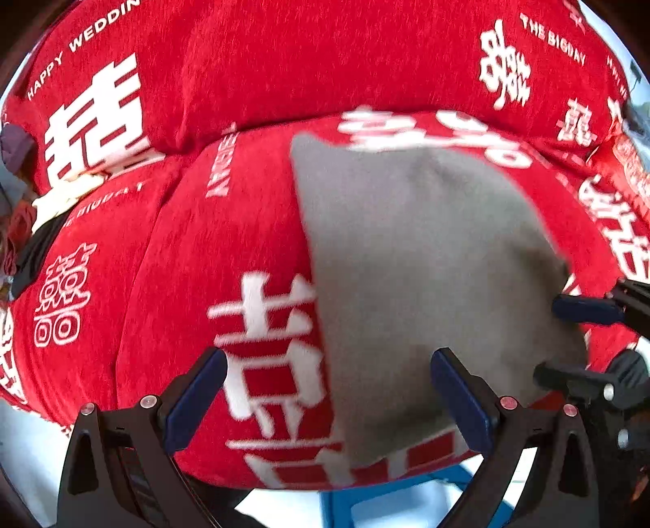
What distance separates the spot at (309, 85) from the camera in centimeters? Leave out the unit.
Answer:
32.4
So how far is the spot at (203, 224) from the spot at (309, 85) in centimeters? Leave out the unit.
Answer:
28.9
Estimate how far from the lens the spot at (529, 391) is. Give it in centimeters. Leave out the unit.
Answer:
11.3
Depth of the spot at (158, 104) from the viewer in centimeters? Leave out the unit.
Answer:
30.5
